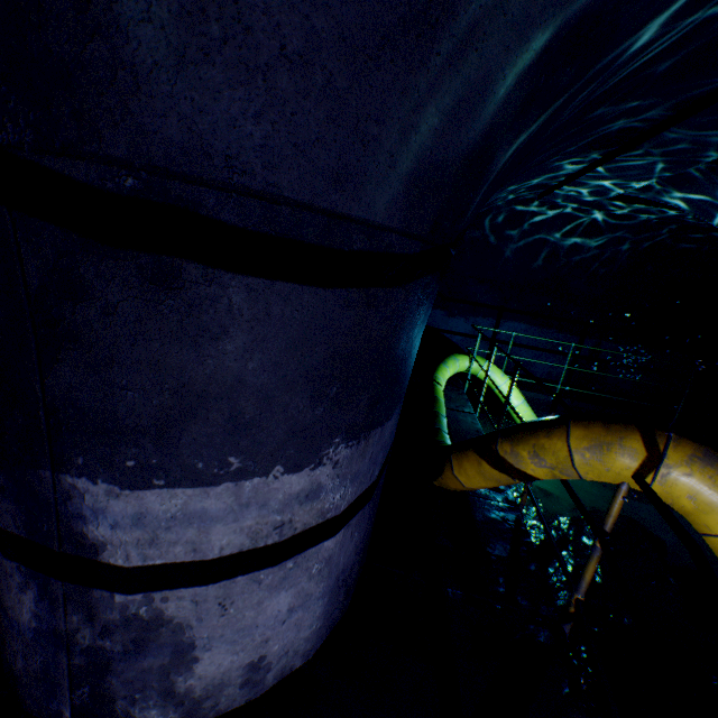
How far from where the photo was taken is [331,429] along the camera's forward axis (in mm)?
1481

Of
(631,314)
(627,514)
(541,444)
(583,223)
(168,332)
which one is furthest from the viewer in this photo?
(631,314)

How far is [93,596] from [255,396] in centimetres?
98

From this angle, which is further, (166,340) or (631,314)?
(631,314)

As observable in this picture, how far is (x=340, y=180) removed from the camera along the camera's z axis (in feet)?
3.37

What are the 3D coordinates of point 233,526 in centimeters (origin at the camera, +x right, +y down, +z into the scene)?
(-48, 64, 137)

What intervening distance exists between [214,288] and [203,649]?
150cm

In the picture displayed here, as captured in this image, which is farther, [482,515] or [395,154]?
[482,515]

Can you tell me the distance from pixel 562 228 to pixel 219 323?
329 inches

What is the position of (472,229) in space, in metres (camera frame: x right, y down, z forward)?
(2.54, -2.89, 8.02)

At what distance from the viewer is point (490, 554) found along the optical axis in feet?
9.70

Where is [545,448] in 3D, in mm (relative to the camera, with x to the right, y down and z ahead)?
(1229, 587, 2361)

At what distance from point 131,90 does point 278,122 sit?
0.31 metres

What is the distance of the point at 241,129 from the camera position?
863 mm

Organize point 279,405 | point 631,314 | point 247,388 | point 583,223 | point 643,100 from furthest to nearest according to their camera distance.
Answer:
point 631,314 > point 583,223 > point 643,100 > point 279,405 > point 247,388

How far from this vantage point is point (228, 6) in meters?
0.73

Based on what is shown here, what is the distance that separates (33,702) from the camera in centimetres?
154

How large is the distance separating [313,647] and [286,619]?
0.42m

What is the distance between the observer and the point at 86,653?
1399mm

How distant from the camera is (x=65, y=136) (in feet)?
2.67

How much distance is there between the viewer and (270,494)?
4.60 ft

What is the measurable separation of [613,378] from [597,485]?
4.04 m

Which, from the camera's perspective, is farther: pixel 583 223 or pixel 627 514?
pixel 583 223
